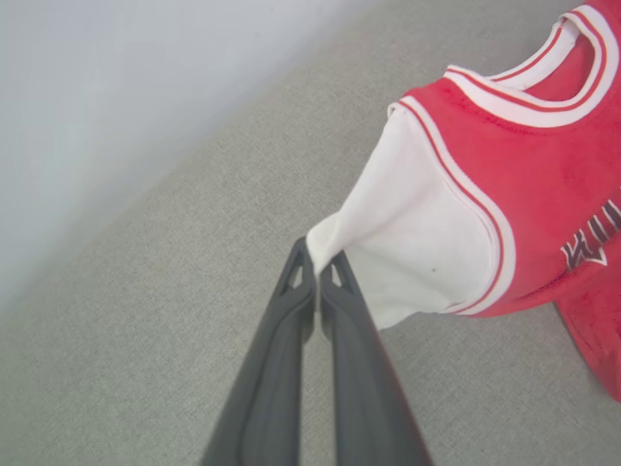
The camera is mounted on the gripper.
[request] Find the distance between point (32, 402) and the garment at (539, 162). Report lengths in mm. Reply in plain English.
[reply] Roughly 474 mm in a straight line.
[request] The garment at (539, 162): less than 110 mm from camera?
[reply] no
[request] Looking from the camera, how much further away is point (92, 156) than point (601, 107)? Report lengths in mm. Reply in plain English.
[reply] Close to 251 mm.
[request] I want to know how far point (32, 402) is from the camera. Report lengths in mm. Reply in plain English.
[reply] Approximately 304 mm.
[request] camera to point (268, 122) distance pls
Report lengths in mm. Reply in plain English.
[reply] About 352 mm from the camera.
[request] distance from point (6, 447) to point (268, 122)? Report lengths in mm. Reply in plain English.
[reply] It's about 410 mm.
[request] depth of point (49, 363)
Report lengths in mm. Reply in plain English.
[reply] Roughly 314 mm from the viewpoint.
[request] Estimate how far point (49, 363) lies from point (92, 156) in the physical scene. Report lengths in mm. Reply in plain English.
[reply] It's about 280 mm.
